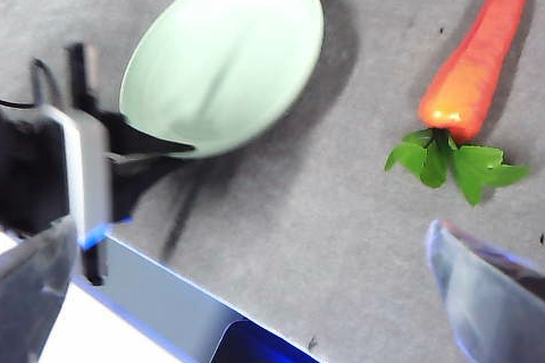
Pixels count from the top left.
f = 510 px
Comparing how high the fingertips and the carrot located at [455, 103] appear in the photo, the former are lower.
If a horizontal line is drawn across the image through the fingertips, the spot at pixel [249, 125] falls above it.
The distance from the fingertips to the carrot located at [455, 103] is 24.0 cm.
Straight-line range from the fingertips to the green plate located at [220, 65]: 35.4 cm.
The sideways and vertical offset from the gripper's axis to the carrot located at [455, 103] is 12.9 cm to the right and 2.7 cm down.
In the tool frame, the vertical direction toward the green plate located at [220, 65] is down.
